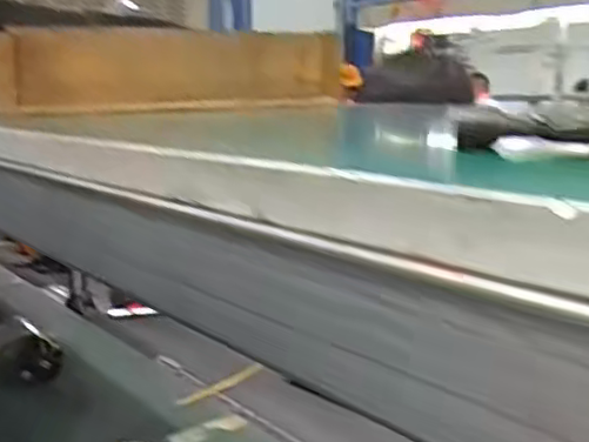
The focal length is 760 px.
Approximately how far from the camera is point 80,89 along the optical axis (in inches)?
23.64

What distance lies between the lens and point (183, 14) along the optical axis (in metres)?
0.94

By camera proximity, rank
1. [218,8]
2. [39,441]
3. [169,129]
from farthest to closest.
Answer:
[39,441]
[218,8]
[169,129]

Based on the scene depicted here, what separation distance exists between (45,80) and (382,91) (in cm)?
67.3

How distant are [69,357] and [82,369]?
0.03m

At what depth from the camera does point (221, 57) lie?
0.66m

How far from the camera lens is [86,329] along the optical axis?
1.40 m

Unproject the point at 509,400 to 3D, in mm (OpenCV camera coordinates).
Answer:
(40, 34, 143)

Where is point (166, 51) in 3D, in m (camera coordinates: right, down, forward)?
(-0.108, -0.143, 0.636)

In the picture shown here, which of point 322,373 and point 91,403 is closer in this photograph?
point 322,373

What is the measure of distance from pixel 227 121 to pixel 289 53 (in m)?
0.08

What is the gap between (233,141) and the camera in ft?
2.20

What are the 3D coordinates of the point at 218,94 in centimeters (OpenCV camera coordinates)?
(-6.7, -11.1, 66.6)

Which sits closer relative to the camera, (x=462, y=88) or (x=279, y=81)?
(x=279, y=81)

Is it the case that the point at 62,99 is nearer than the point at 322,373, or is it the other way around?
the point at 322,373

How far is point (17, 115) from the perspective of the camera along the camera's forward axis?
0.55 m

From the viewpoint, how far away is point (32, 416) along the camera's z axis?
3.646ft

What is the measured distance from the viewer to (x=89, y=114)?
0.62 meters

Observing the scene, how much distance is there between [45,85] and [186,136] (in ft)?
0.41

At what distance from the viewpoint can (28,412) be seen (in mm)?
1107

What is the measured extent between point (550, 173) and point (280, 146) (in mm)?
488

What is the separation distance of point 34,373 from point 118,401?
0.16 meters

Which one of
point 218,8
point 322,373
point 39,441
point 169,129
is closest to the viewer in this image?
point 322,373
